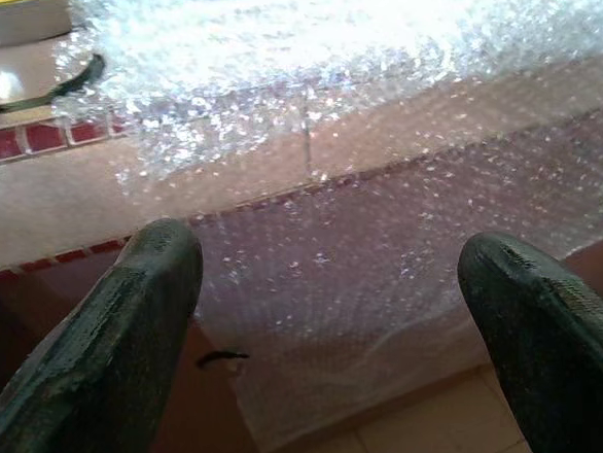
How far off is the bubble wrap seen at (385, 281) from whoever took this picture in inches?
14.5 inches
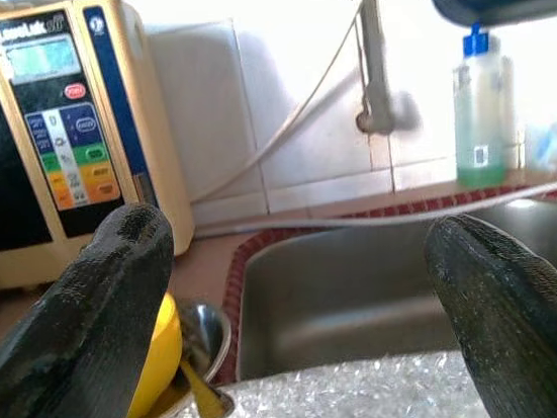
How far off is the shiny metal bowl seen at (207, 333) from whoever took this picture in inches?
11.3 inches
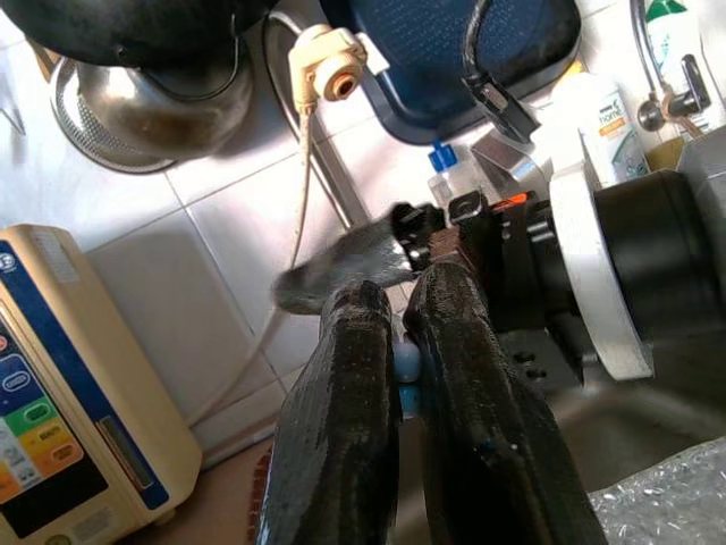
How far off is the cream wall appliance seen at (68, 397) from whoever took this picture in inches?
14.4 inches
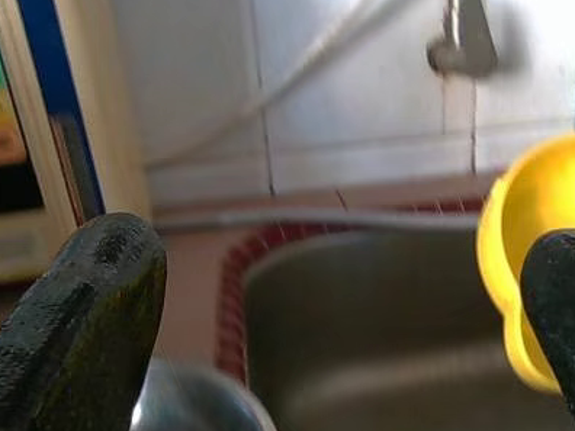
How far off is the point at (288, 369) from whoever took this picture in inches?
17.8 inches
